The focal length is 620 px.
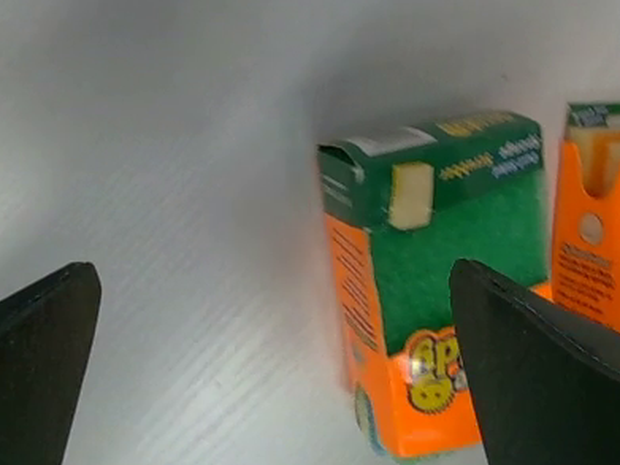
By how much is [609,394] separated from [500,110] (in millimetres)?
202

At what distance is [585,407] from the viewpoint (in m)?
0.088

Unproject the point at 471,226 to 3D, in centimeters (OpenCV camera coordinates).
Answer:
(5.6, -0.2, 22.1)

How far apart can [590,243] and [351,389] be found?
0.118 m

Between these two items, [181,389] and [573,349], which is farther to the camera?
[181,389]

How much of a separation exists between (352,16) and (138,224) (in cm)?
11.6

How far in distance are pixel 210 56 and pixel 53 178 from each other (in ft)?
0.242

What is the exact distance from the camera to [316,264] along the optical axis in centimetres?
26.1

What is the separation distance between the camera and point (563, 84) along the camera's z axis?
10.67 inches

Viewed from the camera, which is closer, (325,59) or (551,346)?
(551,346)

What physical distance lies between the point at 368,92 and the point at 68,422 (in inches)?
6.63

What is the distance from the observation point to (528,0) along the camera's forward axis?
25.6 centimetres

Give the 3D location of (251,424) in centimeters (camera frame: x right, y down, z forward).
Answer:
(-2.6, 8.3, 27.2)

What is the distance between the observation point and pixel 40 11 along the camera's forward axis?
206 millimetres

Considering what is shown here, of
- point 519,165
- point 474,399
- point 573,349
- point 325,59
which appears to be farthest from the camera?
point 325,59

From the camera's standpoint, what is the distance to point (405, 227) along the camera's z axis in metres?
0.213

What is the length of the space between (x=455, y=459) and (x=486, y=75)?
181 mm

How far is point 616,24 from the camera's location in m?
0.271

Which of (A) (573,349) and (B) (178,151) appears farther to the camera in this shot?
(B) (178,151)

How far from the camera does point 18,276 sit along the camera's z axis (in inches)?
8.99

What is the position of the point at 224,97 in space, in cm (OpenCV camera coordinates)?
(-3.3, -5.1, 23.2)

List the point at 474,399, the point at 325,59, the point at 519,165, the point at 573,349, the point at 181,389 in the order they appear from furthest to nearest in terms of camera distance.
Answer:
the point at 181,389
the point at 325,59
the point at 519,165
the point at 474,399
the point at 573,349

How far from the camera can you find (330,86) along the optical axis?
0.242 meters
